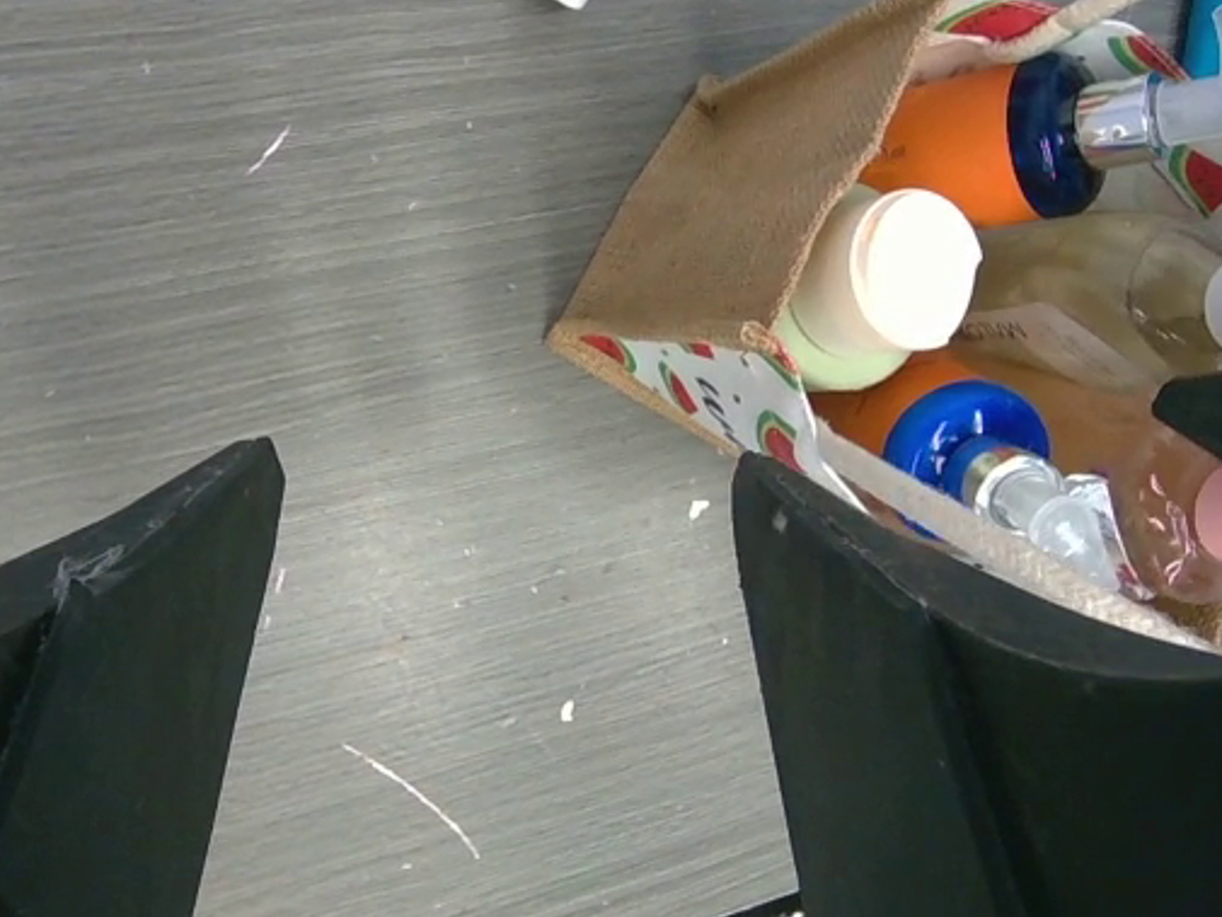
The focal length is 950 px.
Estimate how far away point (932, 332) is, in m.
0.28
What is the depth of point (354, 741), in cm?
39.6
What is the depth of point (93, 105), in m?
0.37
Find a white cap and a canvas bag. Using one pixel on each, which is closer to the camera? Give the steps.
White cap: pixel (886, 284), depth ≈ 27.2 cm
Canvas bag: pixel (688, 284), depth ≈ 32.3 cm
Depths: 27.2 < 32.3
Answer: white cap
